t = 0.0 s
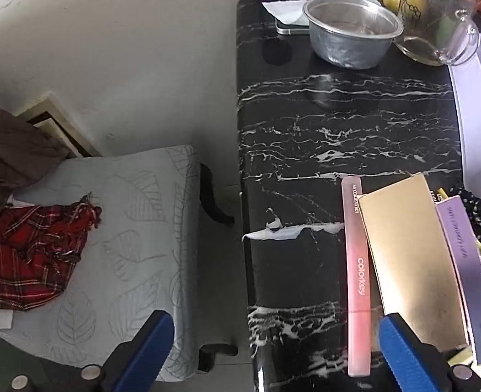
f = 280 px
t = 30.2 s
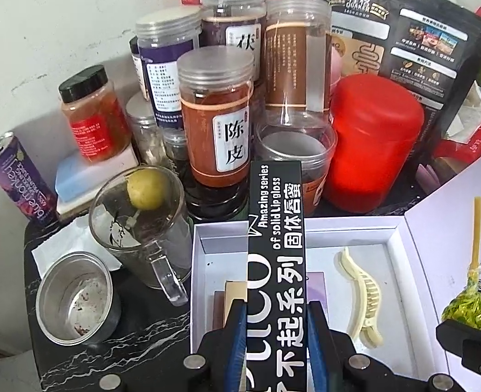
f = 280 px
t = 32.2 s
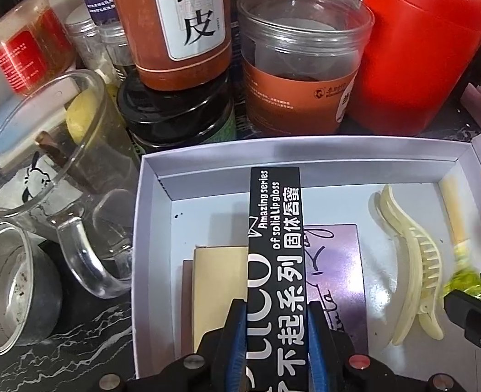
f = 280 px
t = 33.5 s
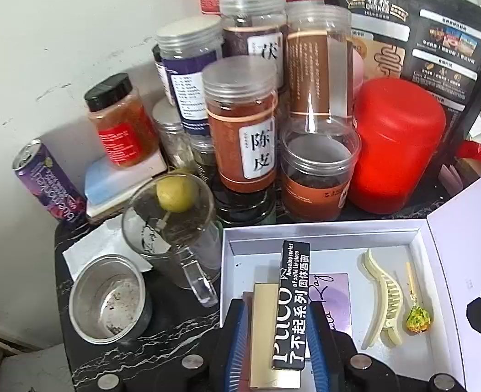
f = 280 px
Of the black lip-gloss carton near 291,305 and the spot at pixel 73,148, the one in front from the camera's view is the black lip-gloss carton near 291,305.
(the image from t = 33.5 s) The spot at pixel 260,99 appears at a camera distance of 207 millimetres.
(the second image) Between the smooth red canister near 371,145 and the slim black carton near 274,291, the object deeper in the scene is the smooth red canister.
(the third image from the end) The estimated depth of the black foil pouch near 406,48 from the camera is 260 millimetres.
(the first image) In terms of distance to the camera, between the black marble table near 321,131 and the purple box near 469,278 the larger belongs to the black marble table.
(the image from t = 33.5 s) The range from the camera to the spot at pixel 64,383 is 471 millimetres.
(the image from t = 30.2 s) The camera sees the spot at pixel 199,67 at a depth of 190 millimetres.
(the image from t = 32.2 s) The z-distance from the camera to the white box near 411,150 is 158 millimetres.
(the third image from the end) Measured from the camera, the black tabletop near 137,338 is 251 millimetres away.
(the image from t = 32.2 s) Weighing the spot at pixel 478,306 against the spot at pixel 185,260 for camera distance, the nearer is the spot at pixel 478,306.
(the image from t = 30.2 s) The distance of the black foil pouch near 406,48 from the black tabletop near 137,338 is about 445 millimetres.
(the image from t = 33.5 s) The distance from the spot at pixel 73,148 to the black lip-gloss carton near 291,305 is 353 millimetres.
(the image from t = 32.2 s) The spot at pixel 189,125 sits 158 millimetres from the camera.
